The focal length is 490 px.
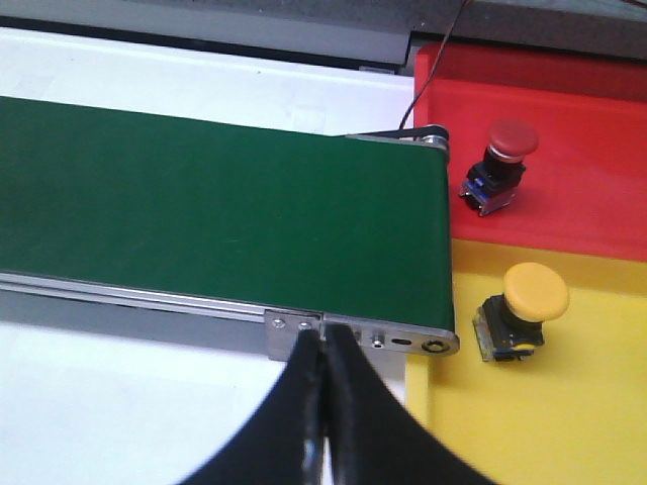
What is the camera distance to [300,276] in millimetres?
298

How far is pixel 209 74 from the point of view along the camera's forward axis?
0.52 m

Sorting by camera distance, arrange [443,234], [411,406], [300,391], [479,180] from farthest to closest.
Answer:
[479,180]
[443,234]
[411,406]
[300,391]

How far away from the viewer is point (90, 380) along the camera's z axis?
12.78 inches

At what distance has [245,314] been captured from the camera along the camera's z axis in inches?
11.47

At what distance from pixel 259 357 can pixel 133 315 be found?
94mm

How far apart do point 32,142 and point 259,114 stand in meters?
0.20

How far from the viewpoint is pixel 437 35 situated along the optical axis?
1.615 feet

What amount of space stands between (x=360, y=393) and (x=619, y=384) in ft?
1.07

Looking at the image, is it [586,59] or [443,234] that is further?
[586,59]

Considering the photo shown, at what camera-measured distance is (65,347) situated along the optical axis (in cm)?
33.6

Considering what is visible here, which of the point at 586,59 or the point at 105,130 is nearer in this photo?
the point at 105,130

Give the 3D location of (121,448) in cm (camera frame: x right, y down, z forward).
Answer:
(-12.4, 13.1, 30.2)

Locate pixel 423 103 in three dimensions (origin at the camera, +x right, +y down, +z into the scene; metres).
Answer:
(0.089, -0.119, 0.458)

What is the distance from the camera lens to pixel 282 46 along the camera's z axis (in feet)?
1.75

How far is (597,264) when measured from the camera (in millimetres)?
362

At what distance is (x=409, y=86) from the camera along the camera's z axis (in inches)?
20.55

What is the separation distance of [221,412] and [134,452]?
0.05 meters

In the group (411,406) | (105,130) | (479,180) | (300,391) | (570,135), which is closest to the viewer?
(300,391)

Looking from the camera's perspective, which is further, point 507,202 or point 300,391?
point 507,202

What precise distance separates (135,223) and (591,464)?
320 millimetres

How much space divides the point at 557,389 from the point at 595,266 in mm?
96

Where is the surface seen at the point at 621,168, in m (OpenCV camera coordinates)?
(0.270, -0.059, 0.458)
